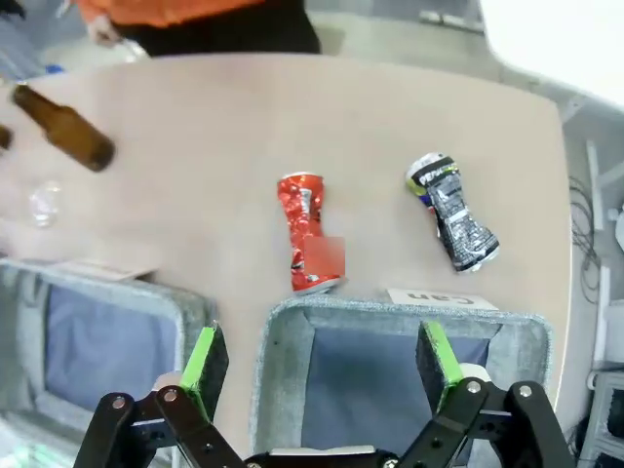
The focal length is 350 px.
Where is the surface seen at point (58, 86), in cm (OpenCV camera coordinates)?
(-47.0, -28.7, 49.0)

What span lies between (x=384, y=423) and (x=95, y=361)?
36.9cm

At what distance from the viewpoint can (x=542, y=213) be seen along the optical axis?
15.42 inches

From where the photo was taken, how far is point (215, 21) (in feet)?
1.683

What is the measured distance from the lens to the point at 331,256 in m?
0.374

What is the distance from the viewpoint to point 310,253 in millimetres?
355

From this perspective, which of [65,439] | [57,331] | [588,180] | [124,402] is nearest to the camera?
[124,402]

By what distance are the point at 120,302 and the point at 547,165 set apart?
0.587 m

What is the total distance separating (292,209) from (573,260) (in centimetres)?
137.1

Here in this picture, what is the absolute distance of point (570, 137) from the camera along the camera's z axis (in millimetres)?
1275

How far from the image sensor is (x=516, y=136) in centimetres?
41.2

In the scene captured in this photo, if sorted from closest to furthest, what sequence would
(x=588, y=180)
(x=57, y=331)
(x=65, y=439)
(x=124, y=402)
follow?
(x=124, y=402)
(x=65, y=439)
(x=57, y=331)
(x=588, y=180)

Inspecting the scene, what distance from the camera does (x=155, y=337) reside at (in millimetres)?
384

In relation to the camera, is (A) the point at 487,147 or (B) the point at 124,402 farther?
(A) the point at 487,147

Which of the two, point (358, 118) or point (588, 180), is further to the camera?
point (588, 180)

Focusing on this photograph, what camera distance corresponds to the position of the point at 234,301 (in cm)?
39.6

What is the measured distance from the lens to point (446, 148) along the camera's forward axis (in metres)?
0.415

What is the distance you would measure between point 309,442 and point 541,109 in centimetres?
54.3

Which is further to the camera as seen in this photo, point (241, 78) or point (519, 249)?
point (241, 78)

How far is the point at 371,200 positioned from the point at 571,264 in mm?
284

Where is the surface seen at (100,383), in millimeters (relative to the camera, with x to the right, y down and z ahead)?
(-276, 186, 378)

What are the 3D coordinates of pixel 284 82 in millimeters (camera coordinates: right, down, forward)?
(-38, -217, 449)

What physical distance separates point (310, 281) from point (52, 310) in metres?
0.376
